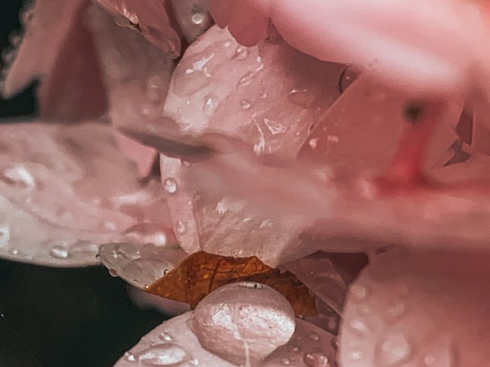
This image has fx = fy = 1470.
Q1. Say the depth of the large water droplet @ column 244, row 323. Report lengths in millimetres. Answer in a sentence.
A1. From the lens, the large water droplet @ column 244, row 323 is about 93 mm away.

